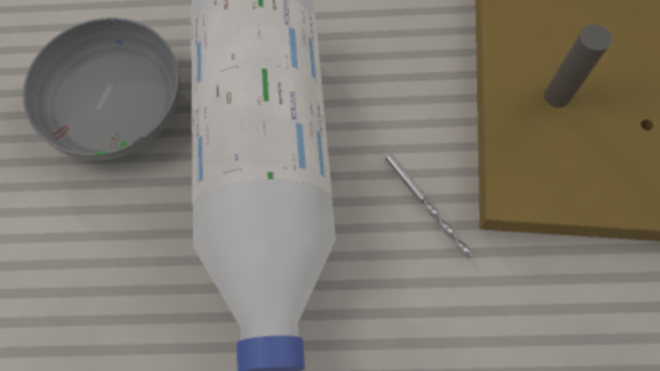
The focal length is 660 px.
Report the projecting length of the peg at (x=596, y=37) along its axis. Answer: approximately 55 mm
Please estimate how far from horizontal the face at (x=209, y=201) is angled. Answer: approximately 41°
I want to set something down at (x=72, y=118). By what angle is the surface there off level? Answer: approximately 0°
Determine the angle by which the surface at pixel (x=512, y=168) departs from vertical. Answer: approximately 90°
